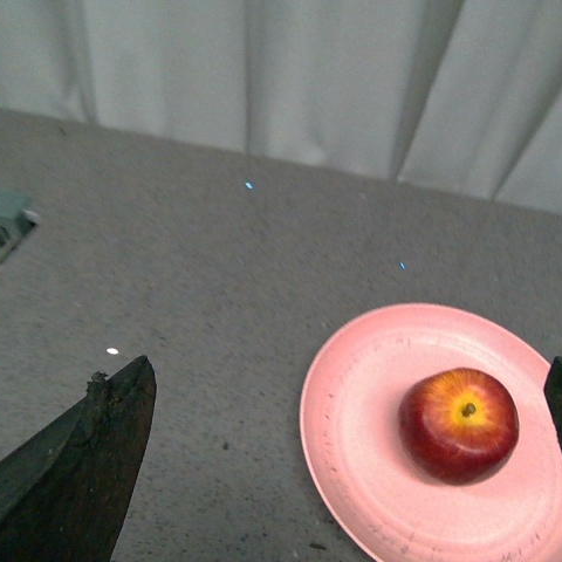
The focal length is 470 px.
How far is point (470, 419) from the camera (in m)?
0.303
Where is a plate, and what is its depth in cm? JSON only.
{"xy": [519, 514], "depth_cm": 33.2}
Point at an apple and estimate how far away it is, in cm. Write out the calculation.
Location: (459, 415)
Edges: (403, 443), (515, 408)
Apparent size = sqrt((515 - 403)**2 + (443 - 408)**2) = 117 px
Real size ~ 7.8 cm
Distance from the camera = focal length * real size / apparent size = 470 * 7.8 / 117 = 31.3 cm
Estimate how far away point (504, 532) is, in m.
0.324
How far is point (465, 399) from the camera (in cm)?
31.1
